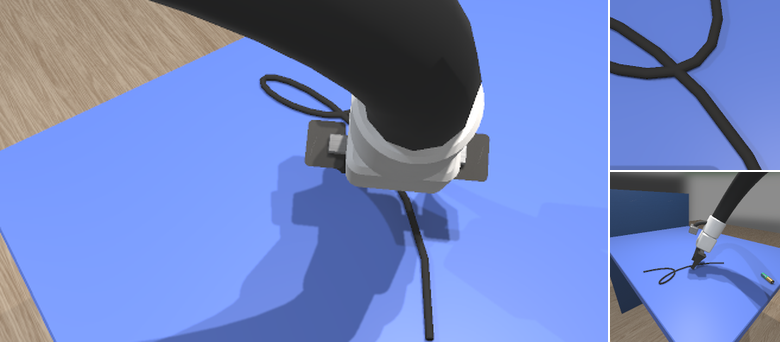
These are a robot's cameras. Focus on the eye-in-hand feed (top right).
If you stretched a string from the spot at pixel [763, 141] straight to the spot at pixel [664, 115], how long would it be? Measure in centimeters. Estimated: 5.2 cm.
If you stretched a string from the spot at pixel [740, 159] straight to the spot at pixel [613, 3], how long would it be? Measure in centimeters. Estimated: 11.6 cm.
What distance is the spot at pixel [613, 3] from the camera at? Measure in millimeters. Close to 181 mm.
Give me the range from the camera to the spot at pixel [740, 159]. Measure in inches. 5.3 in.
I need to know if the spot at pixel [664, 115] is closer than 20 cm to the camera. yep
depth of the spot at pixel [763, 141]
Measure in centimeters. Looks like 13.6 cm.
